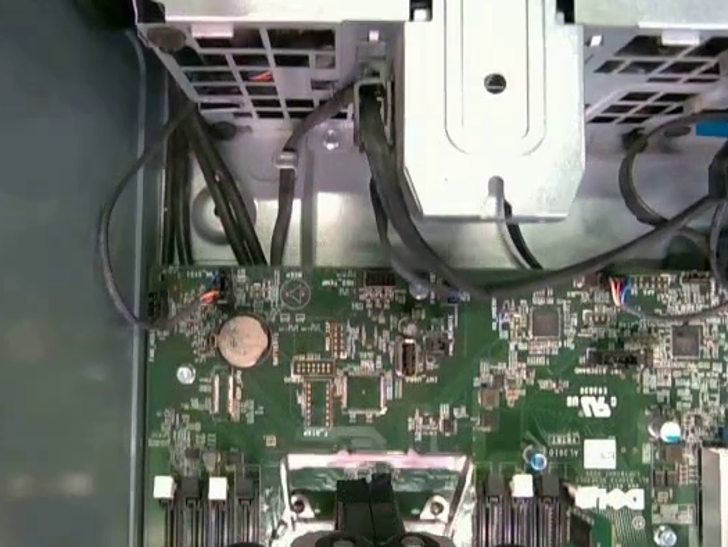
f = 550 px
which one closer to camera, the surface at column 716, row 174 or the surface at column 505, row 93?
The surface at column 505, row 93.

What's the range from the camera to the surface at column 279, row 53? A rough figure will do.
0.17 m.

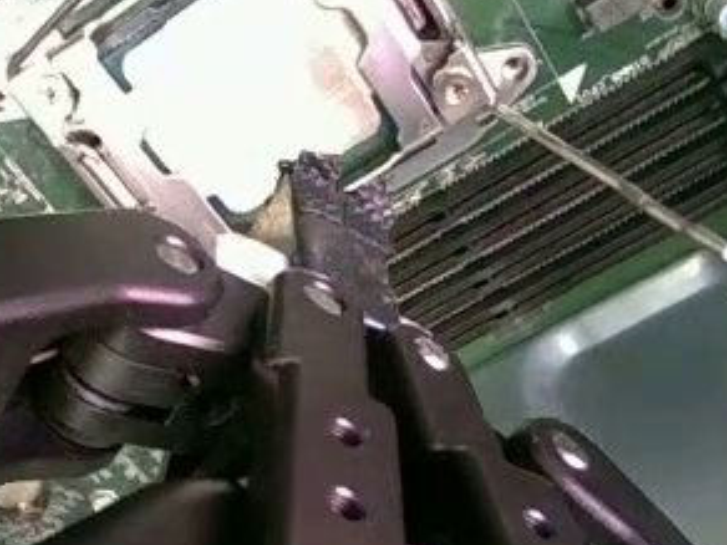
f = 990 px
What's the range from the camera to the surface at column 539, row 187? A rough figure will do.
0.22 m.

